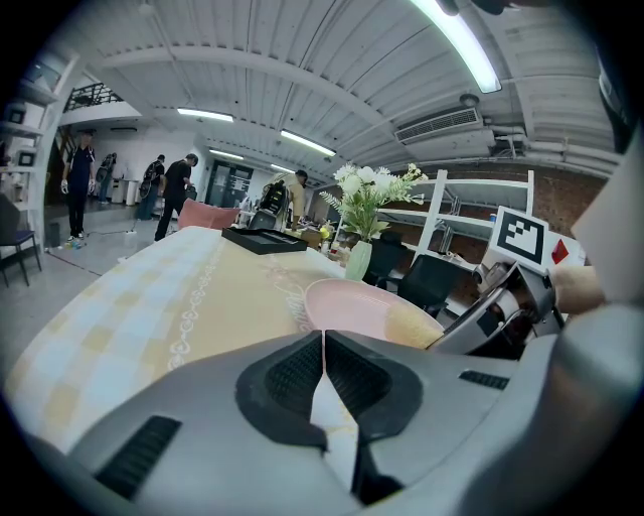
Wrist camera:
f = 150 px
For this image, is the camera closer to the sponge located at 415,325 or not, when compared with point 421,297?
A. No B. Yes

B

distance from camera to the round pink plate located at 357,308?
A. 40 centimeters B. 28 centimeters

B

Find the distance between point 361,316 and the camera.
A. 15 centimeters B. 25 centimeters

B

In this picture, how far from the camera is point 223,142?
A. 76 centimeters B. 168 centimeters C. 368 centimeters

C

